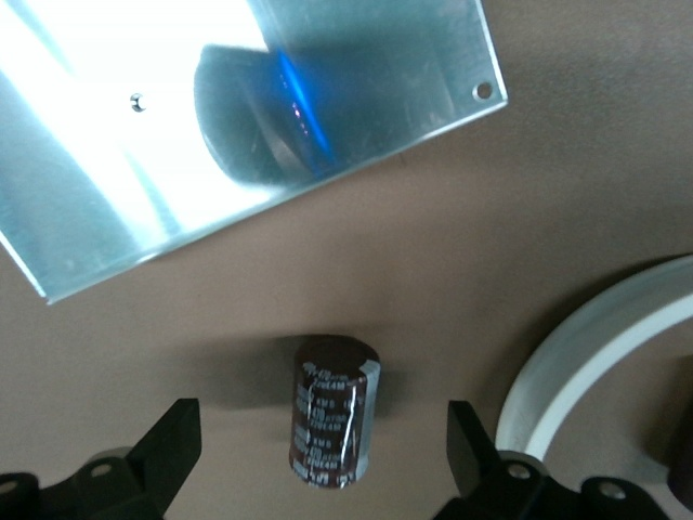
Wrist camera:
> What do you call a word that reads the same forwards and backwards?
It's called a palindrome.
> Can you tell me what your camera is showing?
I see a dark cylindrical capacitor lying between my black gripper fingers on a brownish surface, with a shiny metal plate above it and a white curved piece to the right.
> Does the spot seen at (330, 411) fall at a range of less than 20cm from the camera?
yep
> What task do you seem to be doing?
Probably picking up a small part
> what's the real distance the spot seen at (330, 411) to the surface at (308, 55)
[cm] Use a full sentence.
The vector from the spot seen at (330, 411) to the surface at (308, 55) has a length of 10.5cm.
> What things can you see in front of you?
A metal plate, a capacitor, a white curved piece and black gripper fingers
